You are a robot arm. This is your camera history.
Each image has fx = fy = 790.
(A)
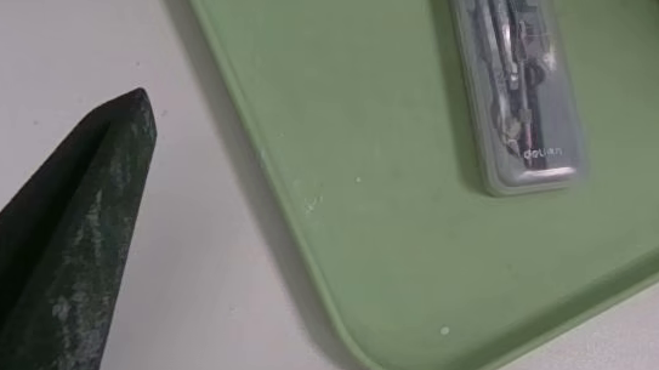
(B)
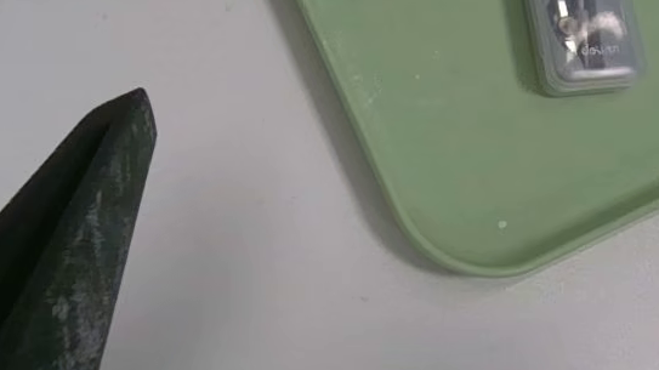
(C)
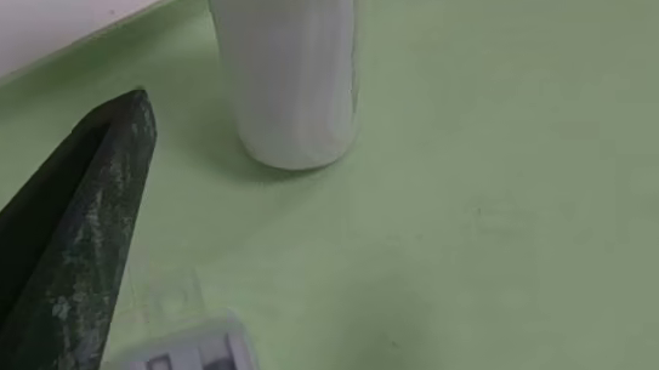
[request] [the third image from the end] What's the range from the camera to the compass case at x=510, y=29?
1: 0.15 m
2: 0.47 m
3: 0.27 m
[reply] 3: 0.27 m
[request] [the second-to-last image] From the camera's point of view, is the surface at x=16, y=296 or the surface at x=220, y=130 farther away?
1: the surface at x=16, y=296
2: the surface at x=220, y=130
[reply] 2: the surface at x=220, y=130
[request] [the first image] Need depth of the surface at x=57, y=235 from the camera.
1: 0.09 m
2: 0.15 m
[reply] 1: 0.09 m
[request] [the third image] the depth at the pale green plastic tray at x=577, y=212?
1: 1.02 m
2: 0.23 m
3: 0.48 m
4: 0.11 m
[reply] 2: 0.23 m
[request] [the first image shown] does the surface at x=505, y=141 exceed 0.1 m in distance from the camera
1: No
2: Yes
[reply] 2: Yes
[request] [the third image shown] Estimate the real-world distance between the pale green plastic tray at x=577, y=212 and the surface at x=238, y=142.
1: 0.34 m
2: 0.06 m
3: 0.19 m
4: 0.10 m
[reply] 4: 0.10 m
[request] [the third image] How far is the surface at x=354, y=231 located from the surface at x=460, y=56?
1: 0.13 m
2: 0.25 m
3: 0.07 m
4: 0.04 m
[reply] 3: 0.07 m
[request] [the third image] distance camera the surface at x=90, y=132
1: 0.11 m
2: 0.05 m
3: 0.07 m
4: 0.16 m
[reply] 1: 0.11 m
